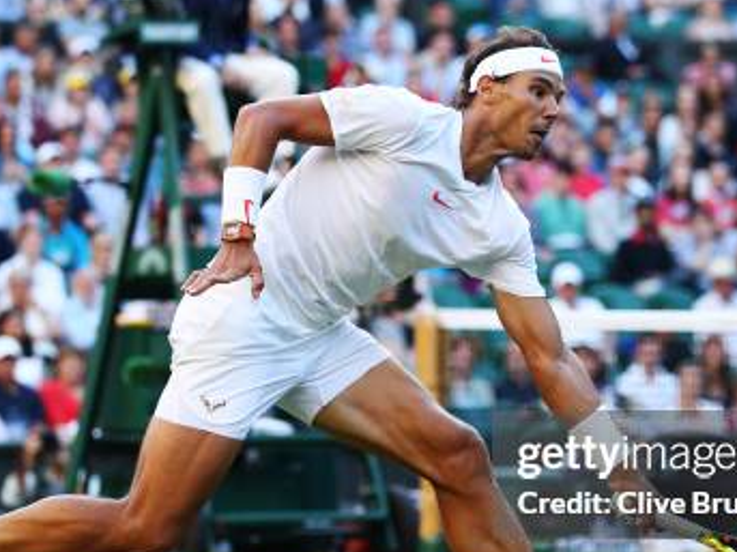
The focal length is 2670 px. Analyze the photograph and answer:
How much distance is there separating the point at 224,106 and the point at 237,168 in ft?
29.0

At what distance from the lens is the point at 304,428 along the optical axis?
18421 millimetres

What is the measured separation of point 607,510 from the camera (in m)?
16.6

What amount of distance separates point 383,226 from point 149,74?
8.88 meters

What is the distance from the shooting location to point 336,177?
9.26m

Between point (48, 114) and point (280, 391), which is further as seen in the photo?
point (48, 114)

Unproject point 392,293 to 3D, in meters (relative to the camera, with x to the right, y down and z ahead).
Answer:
(0.16, 0.12, 18.34)

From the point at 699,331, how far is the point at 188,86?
3.71 metres

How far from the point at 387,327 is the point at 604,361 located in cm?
163

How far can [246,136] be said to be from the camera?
29.1 feet

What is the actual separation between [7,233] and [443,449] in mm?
13880

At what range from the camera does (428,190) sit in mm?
9203

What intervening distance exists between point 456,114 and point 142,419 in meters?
8.65

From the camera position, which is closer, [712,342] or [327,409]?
[327,409]

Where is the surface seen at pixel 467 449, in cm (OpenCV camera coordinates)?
(35, 61, 941)

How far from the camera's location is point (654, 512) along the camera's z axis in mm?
9226

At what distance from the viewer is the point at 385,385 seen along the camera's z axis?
947cm

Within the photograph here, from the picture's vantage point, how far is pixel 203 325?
9.09 m

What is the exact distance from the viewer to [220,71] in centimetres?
1755

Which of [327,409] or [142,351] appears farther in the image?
[142,351]

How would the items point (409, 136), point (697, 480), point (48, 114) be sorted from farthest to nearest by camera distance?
point (48, 114) > point (697, 480) > point (409, 136)

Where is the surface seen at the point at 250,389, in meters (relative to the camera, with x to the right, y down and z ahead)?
(-0.40, 0.39, 9.13)

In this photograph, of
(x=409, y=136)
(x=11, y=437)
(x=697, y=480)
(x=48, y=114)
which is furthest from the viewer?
(x=48, y=114)
